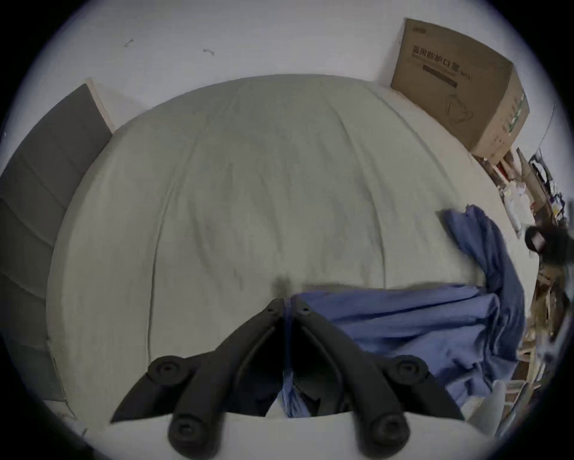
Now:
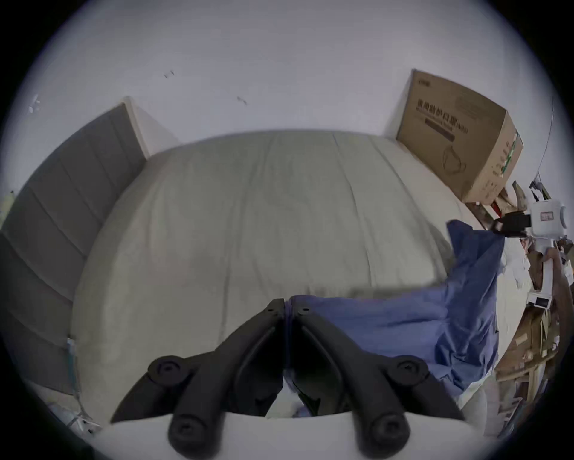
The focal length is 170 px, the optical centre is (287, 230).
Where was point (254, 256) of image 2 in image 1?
[198, 206]
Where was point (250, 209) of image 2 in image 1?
[203, 149]
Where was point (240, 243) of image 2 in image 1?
[182, 191]
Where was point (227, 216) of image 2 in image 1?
[173, 163]
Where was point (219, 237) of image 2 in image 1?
[159, 189]
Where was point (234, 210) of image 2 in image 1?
[183, 155]
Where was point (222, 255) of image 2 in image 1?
[159, 211]
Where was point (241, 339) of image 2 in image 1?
on the gripper
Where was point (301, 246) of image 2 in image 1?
[267, 184]
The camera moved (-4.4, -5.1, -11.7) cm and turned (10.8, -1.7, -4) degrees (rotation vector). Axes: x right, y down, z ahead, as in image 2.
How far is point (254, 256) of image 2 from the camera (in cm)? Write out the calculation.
In image 1: (198, 206)
Lens distortion: too large to triangulate
Depth by eye ≈ 32.0 cm
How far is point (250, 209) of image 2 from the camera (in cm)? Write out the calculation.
In image 1: (203, 149)
Lens distortion: too large to triangulate
Depth by eye ≈ 39.6 cm
